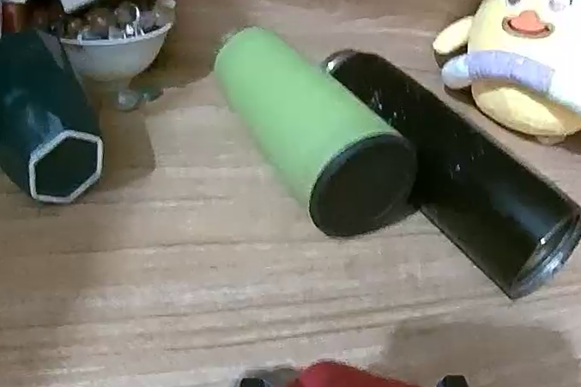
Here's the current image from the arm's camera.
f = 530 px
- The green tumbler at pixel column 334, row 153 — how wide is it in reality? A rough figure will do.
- The span of the green tumbler at pixel column 334, row 153 from edge to edge is 6 centimetres.
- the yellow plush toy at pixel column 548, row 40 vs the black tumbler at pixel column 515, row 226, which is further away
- Measured from the camera, the farther of the yellow plush toy at pixel column 548, row 40 and the black tumbler at pixel column 515, row 226 is the yellow plush toy.
